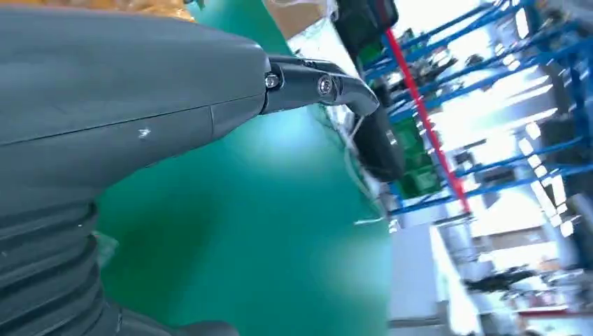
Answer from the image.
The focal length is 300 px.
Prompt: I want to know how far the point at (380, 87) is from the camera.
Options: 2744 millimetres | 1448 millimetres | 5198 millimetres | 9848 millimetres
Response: 2744 millimetres

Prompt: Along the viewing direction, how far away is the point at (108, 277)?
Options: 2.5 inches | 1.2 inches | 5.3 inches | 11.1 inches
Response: 11.1 inches

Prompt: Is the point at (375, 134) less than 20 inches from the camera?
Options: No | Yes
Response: No

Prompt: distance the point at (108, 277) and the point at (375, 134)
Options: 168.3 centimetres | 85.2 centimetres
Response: 85.2 centimetres

